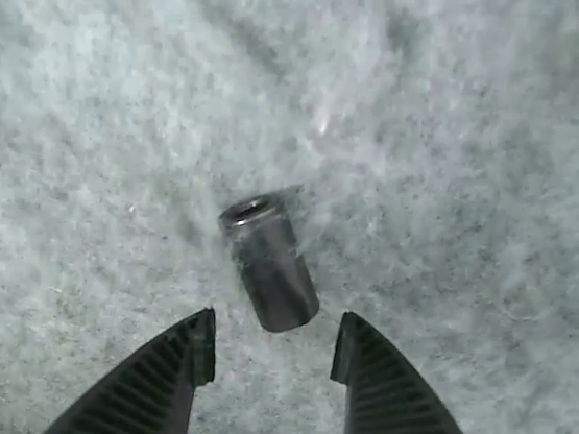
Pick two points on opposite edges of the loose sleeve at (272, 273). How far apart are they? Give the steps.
Physical span ≈ 3.8 cm
Edges: (257, 196), (284, 331)
Apparent span = √((284 - 257)² + (331 - 196)²) = 138 px
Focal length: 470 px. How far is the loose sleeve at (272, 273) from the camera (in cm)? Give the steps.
Distance = focal length × physical span / apparent span = 470 × 3.8 / 138 = 12.9 cm
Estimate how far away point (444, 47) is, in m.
0.117
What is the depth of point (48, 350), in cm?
15.1
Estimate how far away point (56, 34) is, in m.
0.116
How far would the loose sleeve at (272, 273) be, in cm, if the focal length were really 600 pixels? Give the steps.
Distance = focal length × physical span / apparent span = 600 × 3.8 / 138 = 16.5 cm
